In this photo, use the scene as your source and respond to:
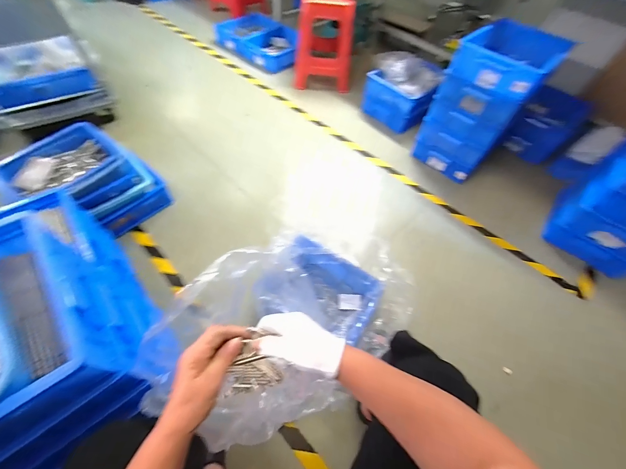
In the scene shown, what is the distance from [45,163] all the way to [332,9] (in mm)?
1398

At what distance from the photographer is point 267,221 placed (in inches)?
42.92

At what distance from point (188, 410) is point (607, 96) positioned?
2.014m

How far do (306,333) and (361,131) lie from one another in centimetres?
141.7

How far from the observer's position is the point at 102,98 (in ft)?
4.066

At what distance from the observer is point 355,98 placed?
1.575m

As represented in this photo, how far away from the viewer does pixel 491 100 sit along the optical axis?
972mm

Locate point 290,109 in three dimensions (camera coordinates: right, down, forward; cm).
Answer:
(-12.4, -70.0, 148.0)

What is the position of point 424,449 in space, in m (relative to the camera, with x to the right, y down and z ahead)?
(0.129, 0.249, 0.306)

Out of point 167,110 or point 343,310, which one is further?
point 167,110

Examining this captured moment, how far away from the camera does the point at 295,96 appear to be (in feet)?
5.196

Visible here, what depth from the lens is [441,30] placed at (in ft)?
6.002

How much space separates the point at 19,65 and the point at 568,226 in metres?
2.264

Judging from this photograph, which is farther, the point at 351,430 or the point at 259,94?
the point at 259,94

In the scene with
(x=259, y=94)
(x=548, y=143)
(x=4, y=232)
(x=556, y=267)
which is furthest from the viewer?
(x=259, y=94)

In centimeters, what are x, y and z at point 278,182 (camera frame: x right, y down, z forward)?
(-14.5, -21.9, 111.1)

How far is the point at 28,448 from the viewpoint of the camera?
37.4cm

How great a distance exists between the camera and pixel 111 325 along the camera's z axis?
45.9cm

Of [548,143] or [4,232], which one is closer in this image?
[4,232]

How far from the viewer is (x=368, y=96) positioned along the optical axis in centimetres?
141.4

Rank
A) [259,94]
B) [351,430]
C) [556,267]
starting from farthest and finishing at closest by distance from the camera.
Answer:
[259,94] > [556,267] > [351,430]

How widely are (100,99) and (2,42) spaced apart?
1.023 feet

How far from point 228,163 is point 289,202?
29.5 cm
